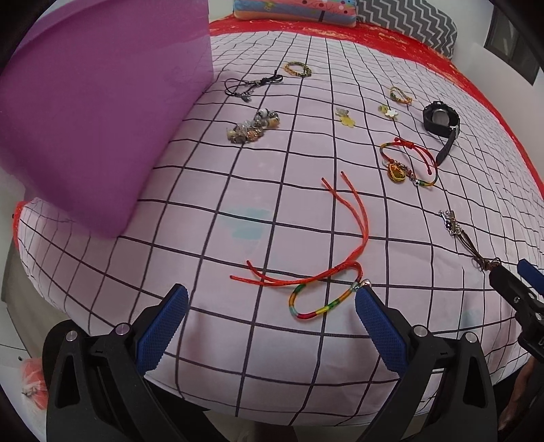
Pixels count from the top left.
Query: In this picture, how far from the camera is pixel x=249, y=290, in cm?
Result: About 13.9 centimeters.
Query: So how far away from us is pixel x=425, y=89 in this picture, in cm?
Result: About 31.7 centimeters.
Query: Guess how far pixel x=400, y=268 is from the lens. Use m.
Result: About 0.142 meters.
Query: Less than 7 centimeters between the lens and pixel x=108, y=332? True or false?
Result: False.
